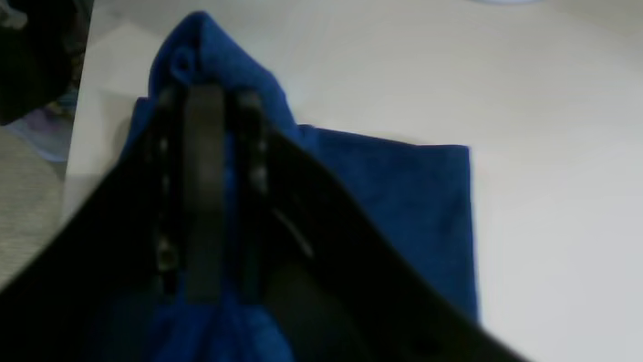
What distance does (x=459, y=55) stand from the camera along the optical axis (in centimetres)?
35.7

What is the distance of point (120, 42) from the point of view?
32.2 cm

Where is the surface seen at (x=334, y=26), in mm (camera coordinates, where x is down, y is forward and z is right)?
(-107, 352, 7)

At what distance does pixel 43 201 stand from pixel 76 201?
2.775ft

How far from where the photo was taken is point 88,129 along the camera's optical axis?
0.296 metres

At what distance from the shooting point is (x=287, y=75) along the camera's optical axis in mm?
333

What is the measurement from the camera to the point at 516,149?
1.107 ft

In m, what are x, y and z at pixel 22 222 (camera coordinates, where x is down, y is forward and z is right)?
(0.090, 0.969, -0.637)

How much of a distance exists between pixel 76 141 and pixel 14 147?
2.971 feet

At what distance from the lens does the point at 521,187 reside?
32.9 centimetres

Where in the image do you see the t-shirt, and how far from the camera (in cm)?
(409, 202), 31.0 cm

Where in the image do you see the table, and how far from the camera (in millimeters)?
(545,139), 343 millimeters

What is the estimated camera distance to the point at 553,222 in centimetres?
32.3

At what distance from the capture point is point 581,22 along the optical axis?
37.9 centimetres

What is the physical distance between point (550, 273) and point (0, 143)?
1108mm

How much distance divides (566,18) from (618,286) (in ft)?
0.592
